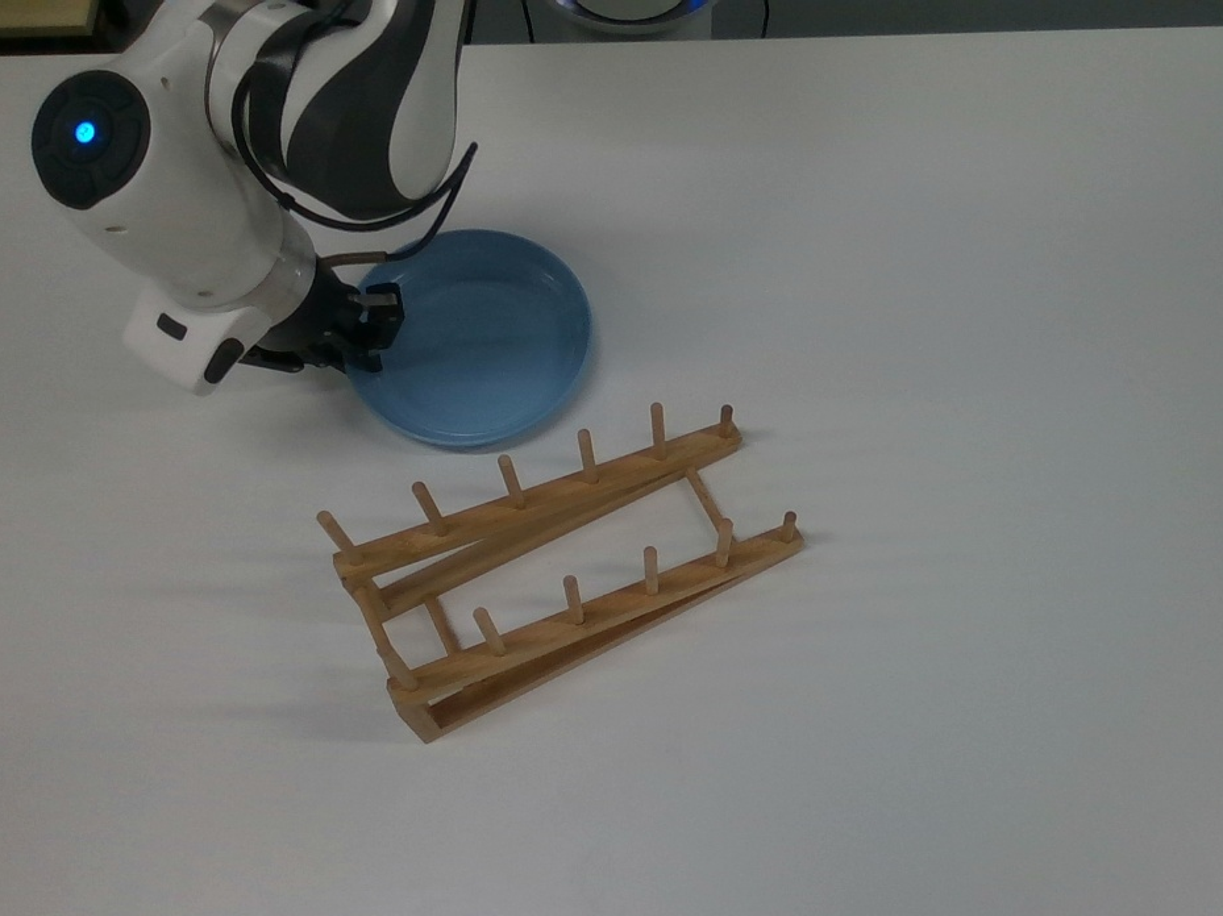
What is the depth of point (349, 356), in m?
0.93
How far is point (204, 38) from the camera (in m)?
0.63
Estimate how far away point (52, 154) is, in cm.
59.7
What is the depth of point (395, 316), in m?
0.85
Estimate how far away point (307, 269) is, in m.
0.75
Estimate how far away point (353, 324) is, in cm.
84.8
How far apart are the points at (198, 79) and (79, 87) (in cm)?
5.8
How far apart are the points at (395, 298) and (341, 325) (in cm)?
4.3
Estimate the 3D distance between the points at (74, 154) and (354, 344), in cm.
28.9
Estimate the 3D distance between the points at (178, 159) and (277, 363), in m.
0.29
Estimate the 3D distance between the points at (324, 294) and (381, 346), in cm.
10.5
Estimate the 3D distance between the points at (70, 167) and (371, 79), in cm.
15.7
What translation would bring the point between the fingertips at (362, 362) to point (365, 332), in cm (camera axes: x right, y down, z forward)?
1.8, -1.8, -5.1
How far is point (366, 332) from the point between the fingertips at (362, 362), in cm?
5.8
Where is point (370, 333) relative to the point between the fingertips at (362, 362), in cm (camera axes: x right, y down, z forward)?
2.3, -1.7, -5.3
